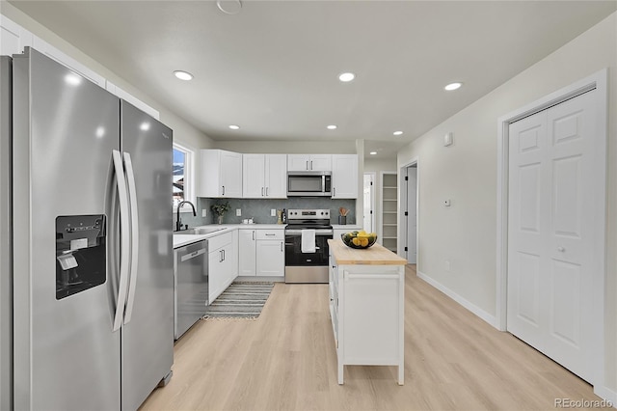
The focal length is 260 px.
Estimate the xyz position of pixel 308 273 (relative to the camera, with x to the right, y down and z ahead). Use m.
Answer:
(-0.01, 1.10, 4.16)

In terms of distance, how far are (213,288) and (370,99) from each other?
2.95 m

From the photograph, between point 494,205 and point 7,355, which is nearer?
point 7,355

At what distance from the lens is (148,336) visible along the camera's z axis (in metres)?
1.56

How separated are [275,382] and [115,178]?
165 cm

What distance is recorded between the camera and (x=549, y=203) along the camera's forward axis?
211cm

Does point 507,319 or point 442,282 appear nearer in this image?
point 507,319

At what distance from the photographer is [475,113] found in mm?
2979

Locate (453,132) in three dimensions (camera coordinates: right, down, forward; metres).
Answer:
(1.95, -0.98, 3.43)

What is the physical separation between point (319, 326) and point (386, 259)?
4.36 ft

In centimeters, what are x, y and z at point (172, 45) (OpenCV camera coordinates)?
(-102, -119, 191)

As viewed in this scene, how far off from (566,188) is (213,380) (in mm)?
3008

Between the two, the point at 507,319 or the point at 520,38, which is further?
the point at 507,319

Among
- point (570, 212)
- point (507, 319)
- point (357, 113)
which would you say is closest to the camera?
point (570, 212)

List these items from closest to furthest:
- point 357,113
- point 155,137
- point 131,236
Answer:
point 131,236 < point 155,137 < point 357,113

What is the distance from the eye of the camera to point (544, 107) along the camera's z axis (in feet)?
7.06

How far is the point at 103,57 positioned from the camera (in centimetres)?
208

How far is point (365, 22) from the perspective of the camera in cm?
166

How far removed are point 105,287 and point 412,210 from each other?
559cm

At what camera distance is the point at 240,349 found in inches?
87.7

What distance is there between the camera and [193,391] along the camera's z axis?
1732 millimetres

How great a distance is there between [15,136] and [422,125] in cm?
419

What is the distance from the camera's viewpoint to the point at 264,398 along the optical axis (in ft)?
5.46
